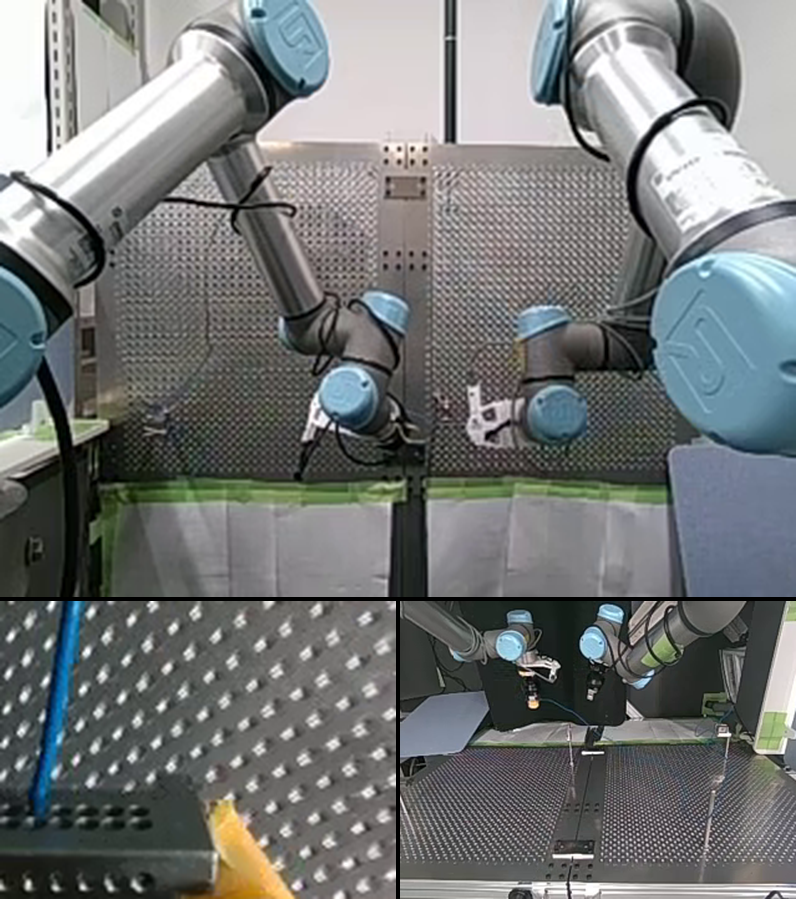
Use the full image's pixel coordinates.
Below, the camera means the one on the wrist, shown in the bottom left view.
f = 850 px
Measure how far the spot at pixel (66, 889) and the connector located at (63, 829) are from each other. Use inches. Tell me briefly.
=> My estimate is 0.3 in.
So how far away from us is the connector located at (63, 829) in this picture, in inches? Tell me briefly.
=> Its depth is about 4.5 in.
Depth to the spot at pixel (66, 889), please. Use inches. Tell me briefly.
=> The spot at pixel (66, 889) sits about 4.4 in away.
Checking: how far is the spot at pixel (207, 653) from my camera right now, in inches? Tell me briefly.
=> I'd say 15.7 in.
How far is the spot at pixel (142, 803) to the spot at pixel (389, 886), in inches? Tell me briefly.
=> That's roughly 13.2 in.
